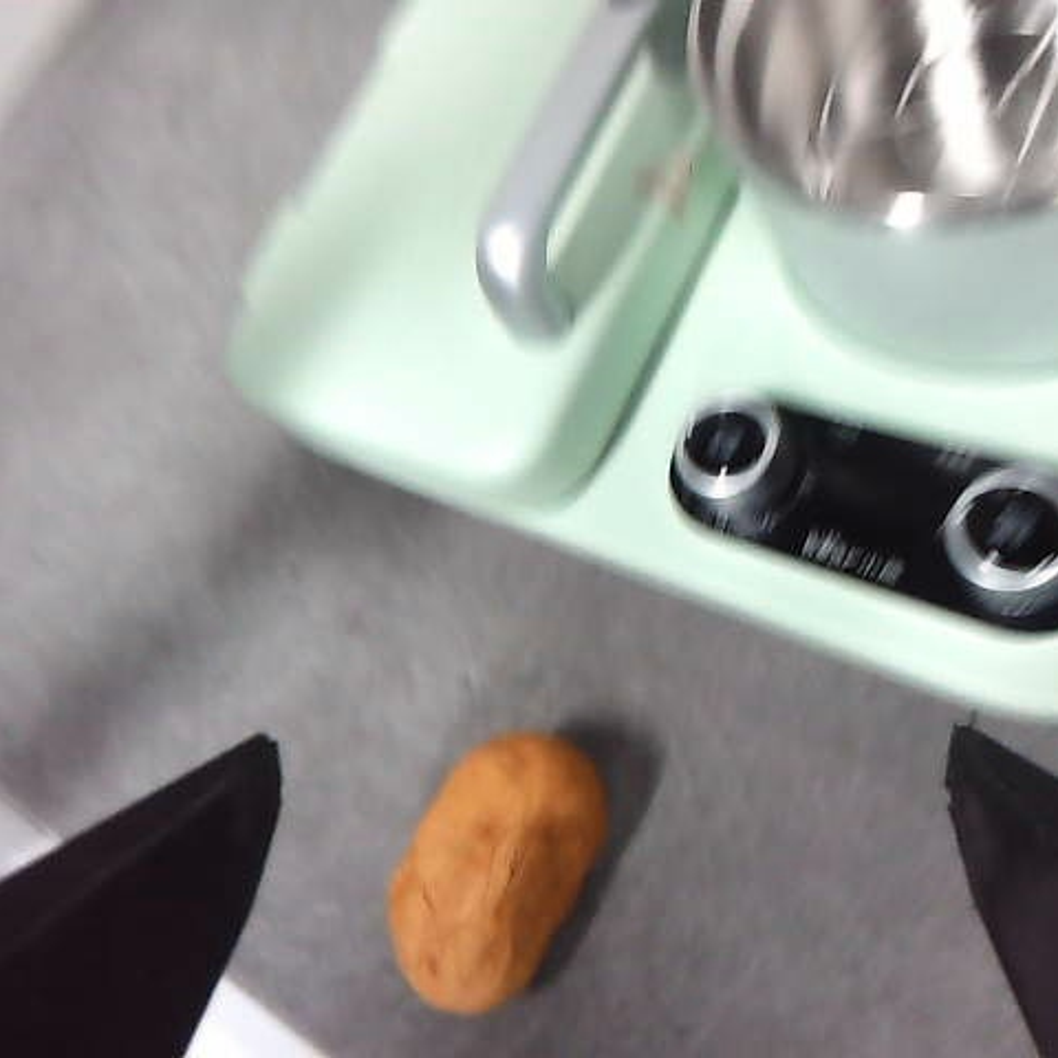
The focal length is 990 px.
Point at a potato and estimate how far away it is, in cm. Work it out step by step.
Location: (510, 838)
Opposite edges: (417, 833), (569, 908)
Apparent span = sqrt((569 - 417)**2 + (908 - 833)**2) = 169 px
Physical span ~ 5.7 cm
Distance = focal length * physical span / apparent span = 990 * 5.7 / 169 = 33.4 cm
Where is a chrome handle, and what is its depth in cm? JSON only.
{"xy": [523, 292], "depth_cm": 30.3}
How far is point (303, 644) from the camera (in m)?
0.431
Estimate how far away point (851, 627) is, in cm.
28.3
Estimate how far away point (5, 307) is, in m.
0.621
